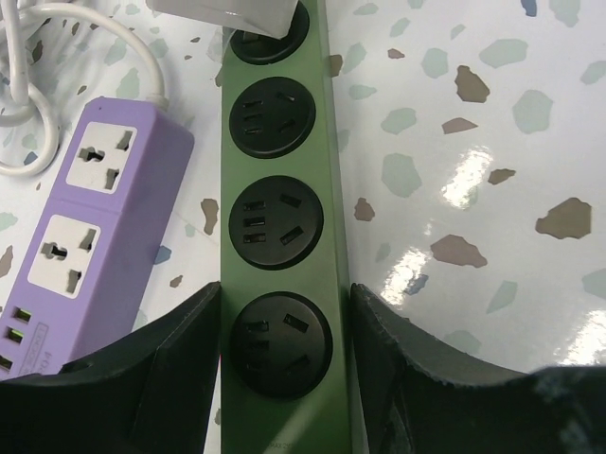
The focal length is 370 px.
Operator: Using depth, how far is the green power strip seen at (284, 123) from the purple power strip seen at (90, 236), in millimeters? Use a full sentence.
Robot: From the green power strip seen at (284, 123) to the purple power strip seen at (90, 236) it is 102 millimeters.
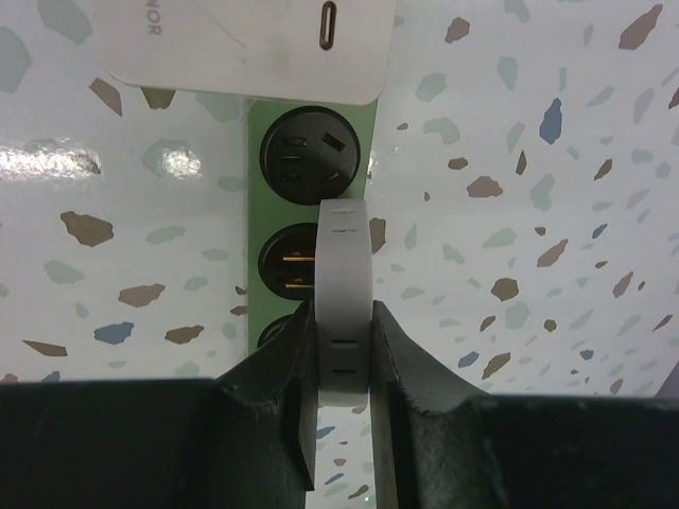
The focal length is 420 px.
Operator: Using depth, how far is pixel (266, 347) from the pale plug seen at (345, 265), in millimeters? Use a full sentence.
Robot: From pixel (266, 347) to the pale plug seen at (345, 265) it is 32 millimeters.
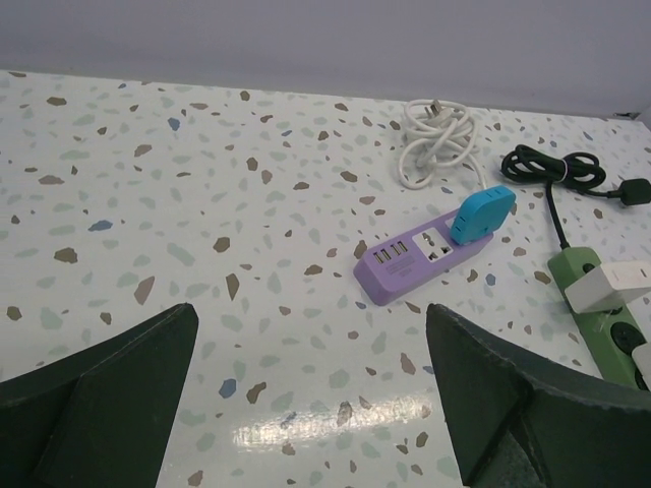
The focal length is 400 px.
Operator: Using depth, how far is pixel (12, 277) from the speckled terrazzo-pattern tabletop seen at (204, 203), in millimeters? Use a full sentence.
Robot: From pixel (12, 277) to the speckled terrazzo-pattern tabletop seen at (204, 203) it is 169 millimeters.
